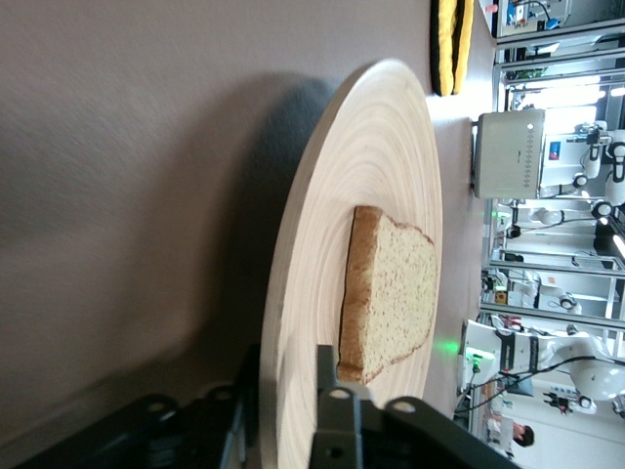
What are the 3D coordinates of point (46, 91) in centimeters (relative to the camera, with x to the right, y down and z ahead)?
(-7.5, -4.1, 10.4)

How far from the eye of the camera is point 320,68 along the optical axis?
0.24 metres

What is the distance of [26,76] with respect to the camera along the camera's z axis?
10.0 cm

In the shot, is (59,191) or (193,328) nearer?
(59,191)

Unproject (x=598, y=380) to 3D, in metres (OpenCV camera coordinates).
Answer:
(0.754, 0.379, 1.002)

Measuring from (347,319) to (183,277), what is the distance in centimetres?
13.0

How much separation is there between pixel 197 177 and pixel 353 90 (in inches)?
3.08

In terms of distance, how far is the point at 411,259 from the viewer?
1.019 feet

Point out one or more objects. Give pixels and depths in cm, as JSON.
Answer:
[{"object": "plate", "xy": [371, 147], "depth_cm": 24.3}, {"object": "toast", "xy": [395, 293], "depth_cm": 28.8}]

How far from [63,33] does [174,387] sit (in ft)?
0.41

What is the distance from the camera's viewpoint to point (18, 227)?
0.10 metres

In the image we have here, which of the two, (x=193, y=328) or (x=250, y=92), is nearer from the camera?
(x=193, y=328)

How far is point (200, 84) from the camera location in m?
0.15

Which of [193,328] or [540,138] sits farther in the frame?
[540,138]

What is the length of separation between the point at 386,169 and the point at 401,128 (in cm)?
3.1

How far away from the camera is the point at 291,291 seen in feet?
0.43

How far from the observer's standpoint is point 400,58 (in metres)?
0.41

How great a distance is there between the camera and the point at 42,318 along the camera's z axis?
4.21 inches
